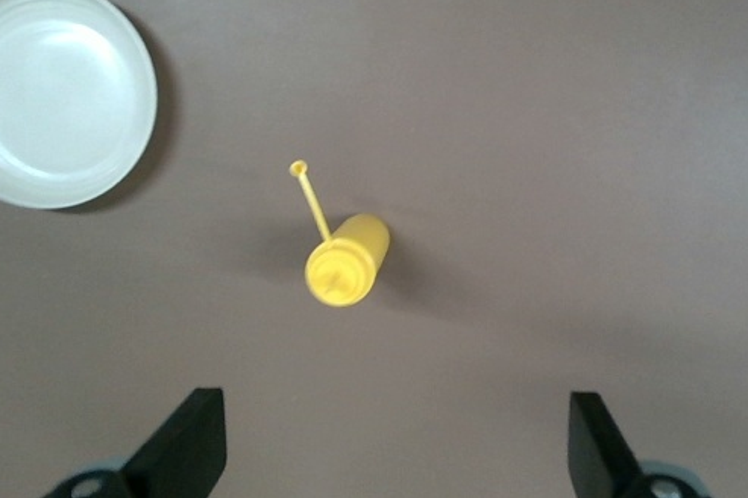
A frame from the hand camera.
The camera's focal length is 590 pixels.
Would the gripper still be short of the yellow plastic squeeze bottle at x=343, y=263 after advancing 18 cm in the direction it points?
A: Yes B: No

A

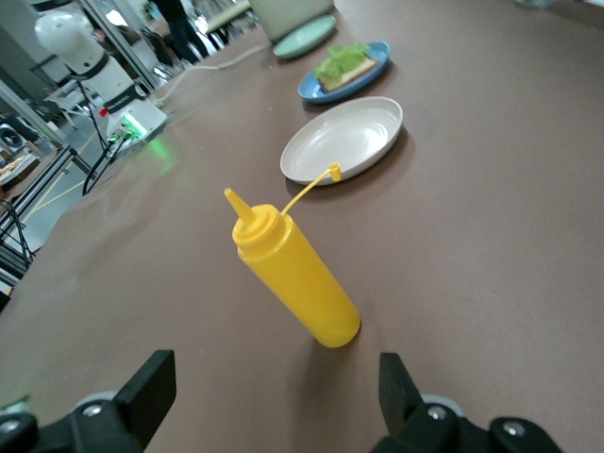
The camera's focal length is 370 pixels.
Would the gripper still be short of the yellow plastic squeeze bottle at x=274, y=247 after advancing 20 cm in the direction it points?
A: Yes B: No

B

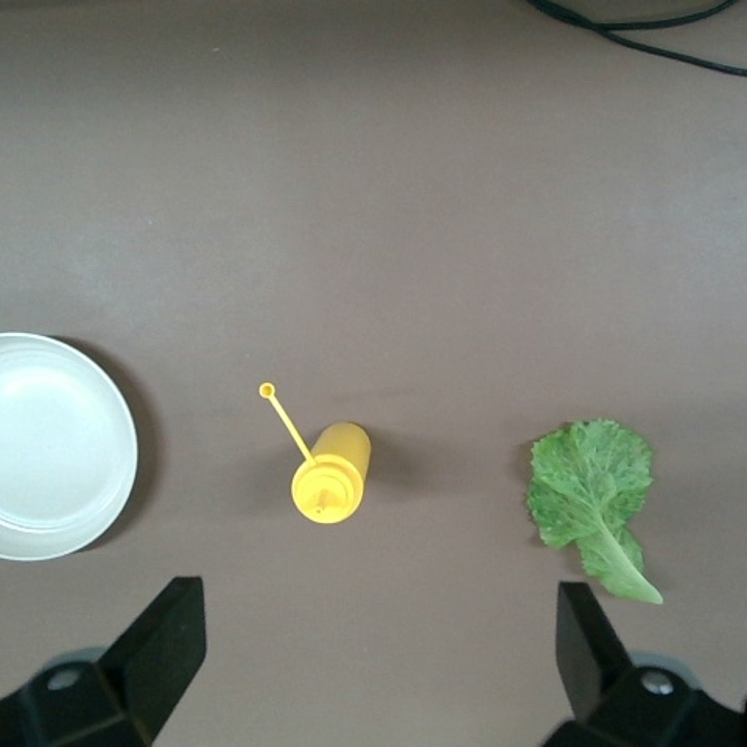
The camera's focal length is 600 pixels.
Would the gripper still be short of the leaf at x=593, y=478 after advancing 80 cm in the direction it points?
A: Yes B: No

B

